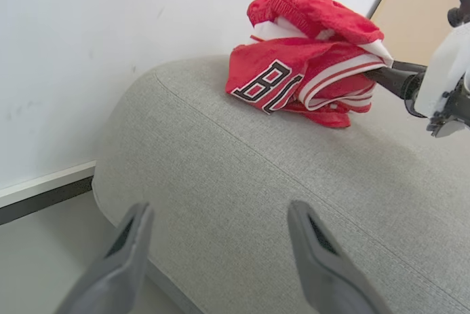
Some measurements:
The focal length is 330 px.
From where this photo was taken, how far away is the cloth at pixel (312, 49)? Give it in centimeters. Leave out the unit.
33.6
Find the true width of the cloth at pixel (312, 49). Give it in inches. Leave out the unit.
5.9
